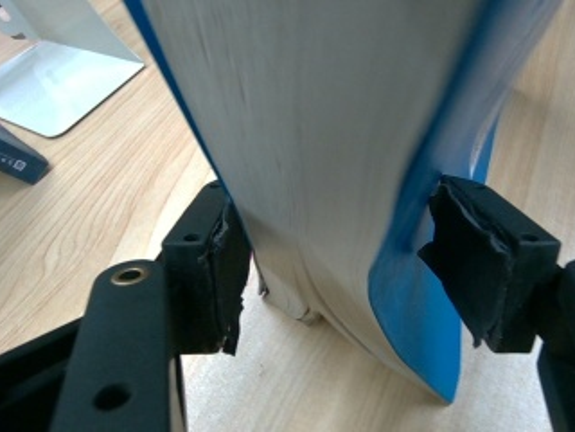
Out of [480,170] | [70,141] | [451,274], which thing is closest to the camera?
[451,274]

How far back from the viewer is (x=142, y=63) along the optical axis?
0.959 ft

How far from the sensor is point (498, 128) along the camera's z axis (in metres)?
0.189

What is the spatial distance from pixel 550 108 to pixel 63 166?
0.903 ft

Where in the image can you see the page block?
(324, 116)

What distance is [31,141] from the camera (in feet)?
0.872

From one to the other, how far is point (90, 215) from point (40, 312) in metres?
0.054

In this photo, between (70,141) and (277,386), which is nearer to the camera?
(277,386)

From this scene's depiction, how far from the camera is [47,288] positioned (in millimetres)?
190

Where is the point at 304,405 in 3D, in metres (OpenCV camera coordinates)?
(0.006, 0.065, 0.134)

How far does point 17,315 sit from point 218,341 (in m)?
0.150

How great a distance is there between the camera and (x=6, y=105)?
0.296 m

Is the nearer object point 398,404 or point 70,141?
point 398,404

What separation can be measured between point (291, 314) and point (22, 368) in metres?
0.099

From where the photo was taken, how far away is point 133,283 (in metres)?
0.069

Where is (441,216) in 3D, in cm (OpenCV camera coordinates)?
(3.8, 0.0, 9.3)

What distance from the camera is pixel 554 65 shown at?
208 millimetres

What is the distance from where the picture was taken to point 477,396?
123 mm
